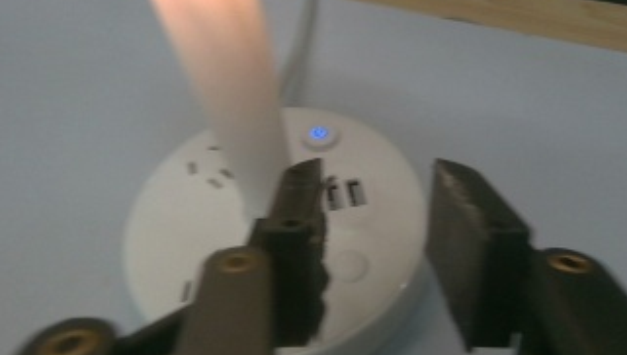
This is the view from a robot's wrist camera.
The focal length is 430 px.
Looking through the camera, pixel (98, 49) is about 297 mm away.
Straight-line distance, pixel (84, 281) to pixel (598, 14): 378 mm.
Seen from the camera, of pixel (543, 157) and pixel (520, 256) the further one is pixel (543, 157).
